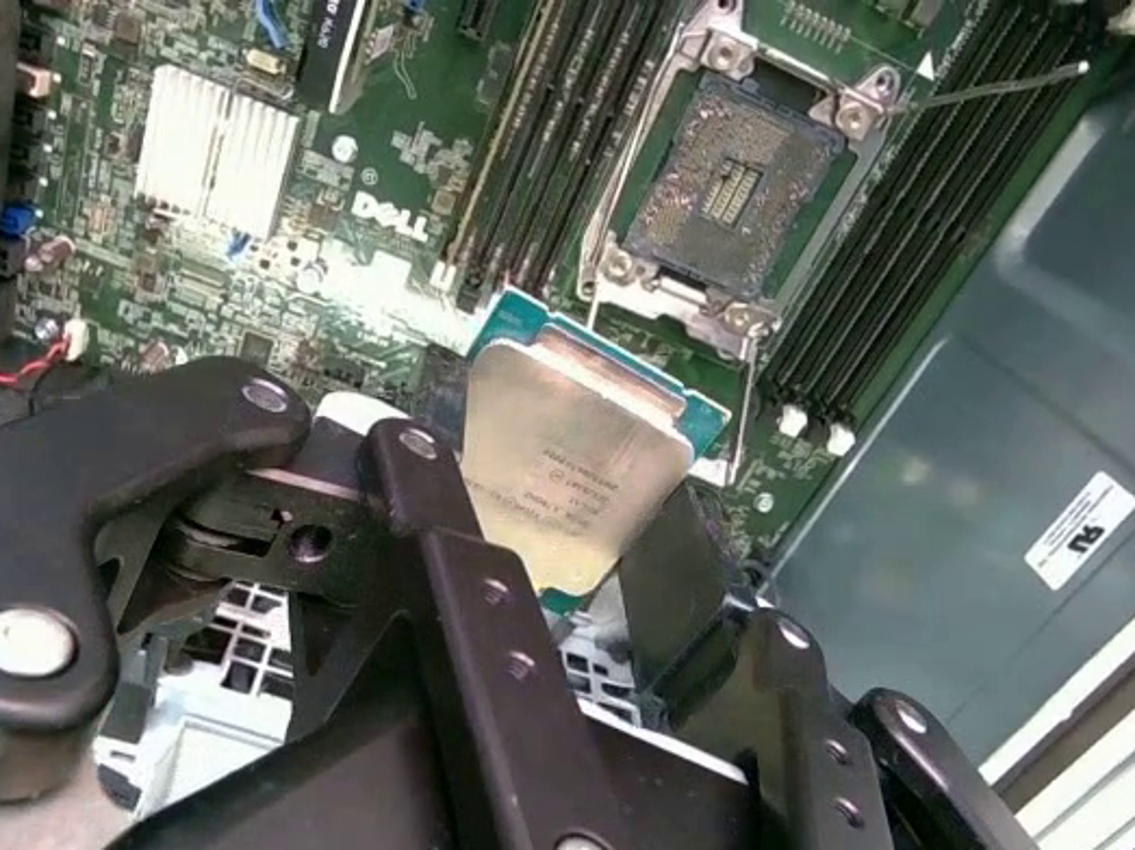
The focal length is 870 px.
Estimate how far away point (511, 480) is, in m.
0.149
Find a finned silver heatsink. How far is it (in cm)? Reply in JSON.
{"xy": [215, 152], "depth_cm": 26.9}
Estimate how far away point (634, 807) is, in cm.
7.9
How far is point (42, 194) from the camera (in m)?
0.284
